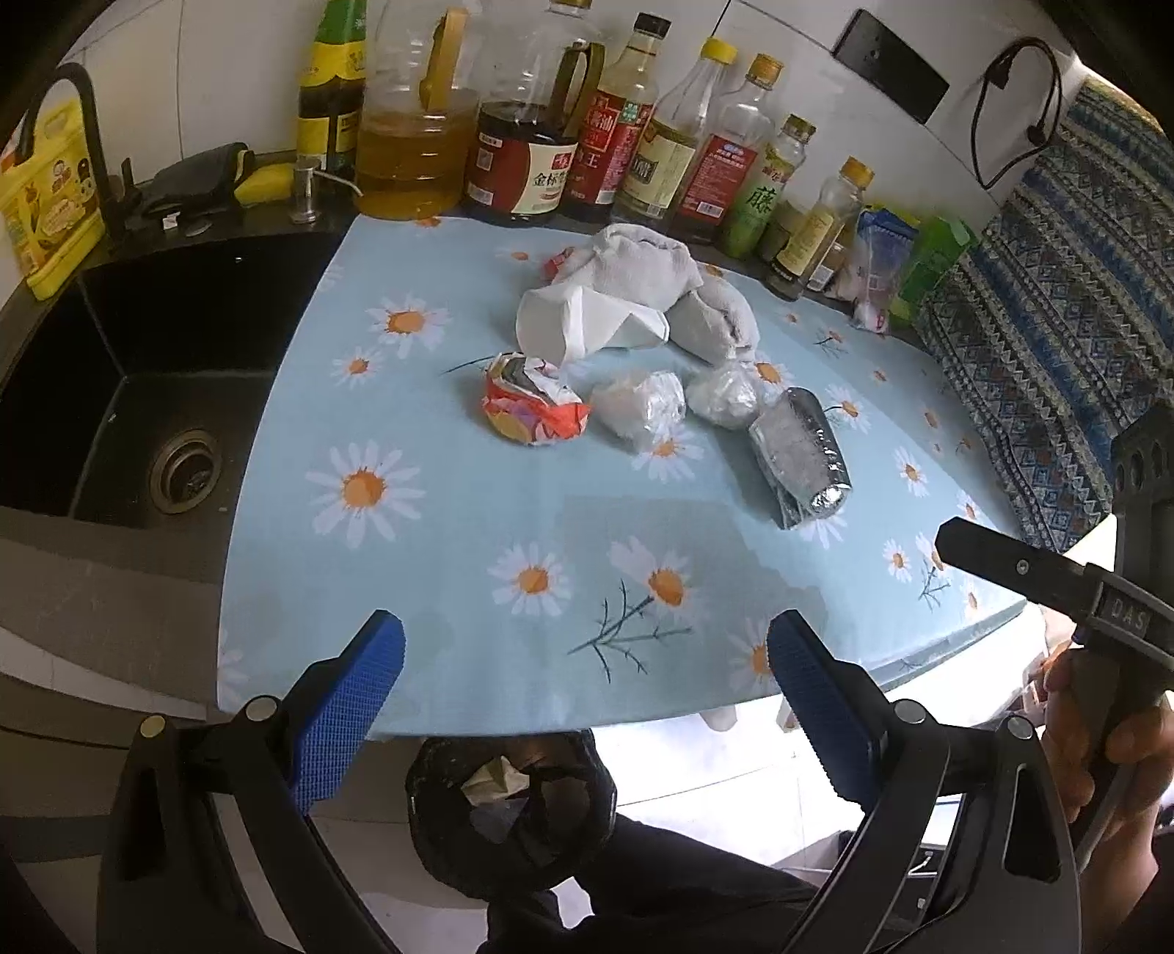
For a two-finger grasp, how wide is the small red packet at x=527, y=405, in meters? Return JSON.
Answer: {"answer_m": 0.060}
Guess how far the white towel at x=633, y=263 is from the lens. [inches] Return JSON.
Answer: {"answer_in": 11.0}
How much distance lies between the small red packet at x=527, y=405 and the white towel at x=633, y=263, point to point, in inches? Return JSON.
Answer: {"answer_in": 5.2}
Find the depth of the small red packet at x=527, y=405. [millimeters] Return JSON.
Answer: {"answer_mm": 243}
